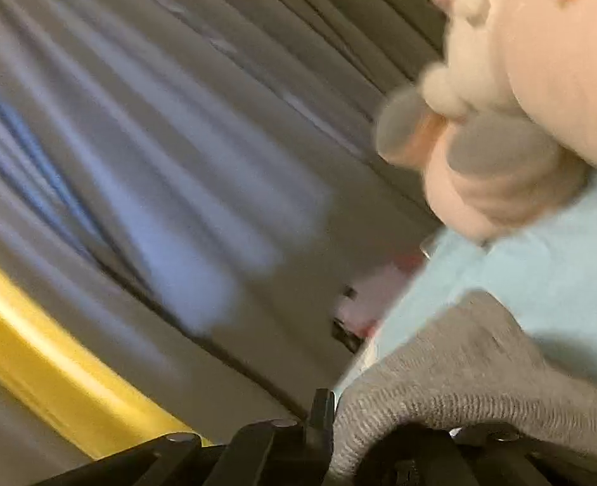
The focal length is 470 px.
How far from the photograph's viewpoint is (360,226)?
1362 millimetres

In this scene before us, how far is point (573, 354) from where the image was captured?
0.291 meters

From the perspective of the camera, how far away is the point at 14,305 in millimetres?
1131

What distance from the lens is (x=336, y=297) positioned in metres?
1.344

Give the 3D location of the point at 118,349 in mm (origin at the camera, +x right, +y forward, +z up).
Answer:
(-479, 1163, -270)

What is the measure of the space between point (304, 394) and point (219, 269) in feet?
1.366

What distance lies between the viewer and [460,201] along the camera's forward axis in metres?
0.487

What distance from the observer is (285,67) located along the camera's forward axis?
4.379ft

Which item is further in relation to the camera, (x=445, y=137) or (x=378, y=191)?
(x=378, y=191)

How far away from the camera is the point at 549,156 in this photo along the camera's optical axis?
376 millimetres

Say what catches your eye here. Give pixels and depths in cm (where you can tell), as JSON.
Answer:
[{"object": "blue sheet", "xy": [587, 292], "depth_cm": 31.9}, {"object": "pants", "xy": [468, 374]}]

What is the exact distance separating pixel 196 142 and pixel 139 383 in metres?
0.671

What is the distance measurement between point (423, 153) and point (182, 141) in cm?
85.9

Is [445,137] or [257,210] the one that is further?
[257,210]

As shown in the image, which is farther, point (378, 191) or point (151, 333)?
point (378, 191)

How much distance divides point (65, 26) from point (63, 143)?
34.7 centimetres

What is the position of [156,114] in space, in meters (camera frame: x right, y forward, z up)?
(-0.402, 1.261, 0.365)

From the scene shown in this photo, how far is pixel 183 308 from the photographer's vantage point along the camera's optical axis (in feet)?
4.034
